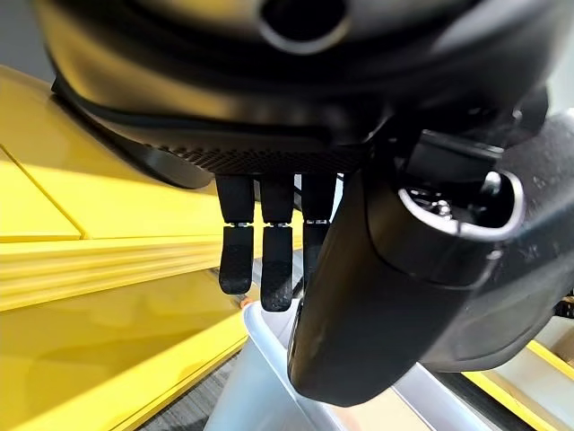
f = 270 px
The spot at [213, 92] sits two inches from the camera.
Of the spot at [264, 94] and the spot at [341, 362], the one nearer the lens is the spot at [264, 94].
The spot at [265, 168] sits three inches from the camera.
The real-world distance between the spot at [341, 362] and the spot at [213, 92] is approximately three inches.
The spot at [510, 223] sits two inches from the camera.
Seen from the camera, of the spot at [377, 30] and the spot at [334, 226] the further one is the spot at [334, 226].
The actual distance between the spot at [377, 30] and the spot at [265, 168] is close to two inches.
